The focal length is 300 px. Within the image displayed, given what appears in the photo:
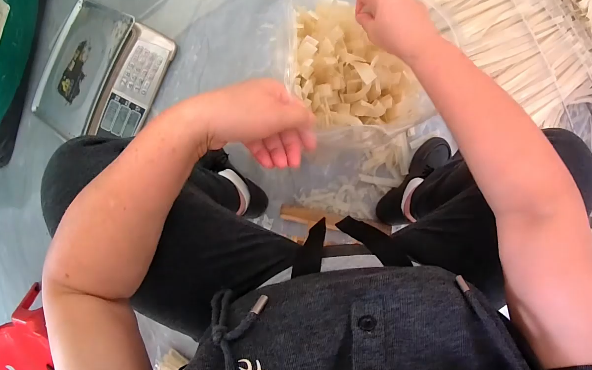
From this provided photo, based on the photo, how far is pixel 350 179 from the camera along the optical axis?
0.71 m

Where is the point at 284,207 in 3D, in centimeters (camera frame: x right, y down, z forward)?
(-2.8, 5.2, 70.4)

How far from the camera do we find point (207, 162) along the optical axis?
60.4 centimetres

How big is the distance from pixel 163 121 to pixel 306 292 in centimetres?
17.2

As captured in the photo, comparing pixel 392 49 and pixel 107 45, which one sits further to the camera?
pixel 107 45

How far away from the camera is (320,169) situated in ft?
2.34

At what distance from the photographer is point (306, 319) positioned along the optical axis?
20.9 cm

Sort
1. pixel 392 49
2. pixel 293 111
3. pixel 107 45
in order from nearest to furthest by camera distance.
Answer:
pixel 293 111
pixel 392 49
pixel 107 45

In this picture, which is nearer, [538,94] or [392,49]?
[392,49]

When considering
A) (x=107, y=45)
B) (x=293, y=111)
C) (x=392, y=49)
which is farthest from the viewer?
(x=107, y=45)

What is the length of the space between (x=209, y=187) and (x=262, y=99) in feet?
0.94

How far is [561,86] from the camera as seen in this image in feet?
1.79

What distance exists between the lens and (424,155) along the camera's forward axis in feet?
2.23

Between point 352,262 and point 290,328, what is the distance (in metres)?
0.17

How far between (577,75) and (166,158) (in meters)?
0.94

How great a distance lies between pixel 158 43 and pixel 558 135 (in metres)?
0.81

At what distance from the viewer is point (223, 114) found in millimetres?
232

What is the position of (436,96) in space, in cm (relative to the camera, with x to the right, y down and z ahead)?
(13.7, -8.5, 26.6)

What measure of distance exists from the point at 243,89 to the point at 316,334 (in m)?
0.20

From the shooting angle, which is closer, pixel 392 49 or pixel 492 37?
pixel 392 49

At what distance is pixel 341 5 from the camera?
34.7 cm

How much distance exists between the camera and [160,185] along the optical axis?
0.744ft

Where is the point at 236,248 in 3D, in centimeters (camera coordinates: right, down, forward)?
(-7.3, 7.8, 36.2)
